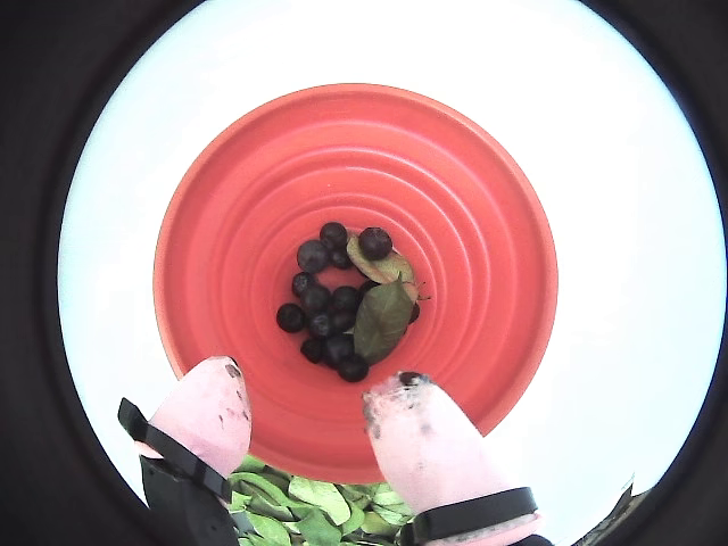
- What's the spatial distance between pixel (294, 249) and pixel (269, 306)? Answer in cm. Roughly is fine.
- about 3 cm
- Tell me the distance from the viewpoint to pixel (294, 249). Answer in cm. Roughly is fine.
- about 18 cm
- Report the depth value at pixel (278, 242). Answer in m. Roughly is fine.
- about 0.18 m
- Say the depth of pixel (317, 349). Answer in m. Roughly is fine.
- about 0.17 m
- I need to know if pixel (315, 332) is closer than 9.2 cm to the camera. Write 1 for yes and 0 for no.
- 0
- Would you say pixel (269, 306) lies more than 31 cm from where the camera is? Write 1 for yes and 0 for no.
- 0
